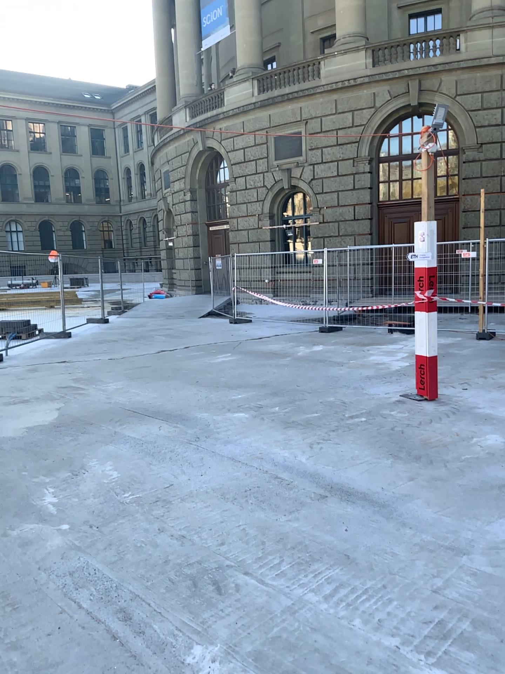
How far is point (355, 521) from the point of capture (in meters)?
3.43

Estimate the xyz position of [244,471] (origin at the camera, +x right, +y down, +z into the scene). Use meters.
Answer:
(-0.05, 1.09, 4.30)

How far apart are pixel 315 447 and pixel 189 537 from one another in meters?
1.77

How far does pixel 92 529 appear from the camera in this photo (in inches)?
134

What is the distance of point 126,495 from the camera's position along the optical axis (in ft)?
12.7

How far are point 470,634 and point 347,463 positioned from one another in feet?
6.71

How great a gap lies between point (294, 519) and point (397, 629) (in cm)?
113

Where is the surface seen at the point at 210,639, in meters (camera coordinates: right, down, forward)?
(-0.17, 1.32, 2.38)

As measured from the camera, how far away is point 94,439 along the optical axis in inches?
196

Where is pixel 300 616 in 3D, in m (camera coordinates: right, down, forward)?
(0.22, 1.29, 2.53)

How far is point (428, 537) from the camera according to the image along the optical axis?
10.6 ft

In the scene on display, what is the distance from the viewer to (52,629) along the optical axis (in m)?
2.46

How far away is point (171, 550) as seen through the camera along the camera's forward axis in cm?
313

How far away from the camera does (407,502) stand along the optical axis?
368 centimetres

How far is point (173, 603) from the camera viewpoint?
2639 millimetres
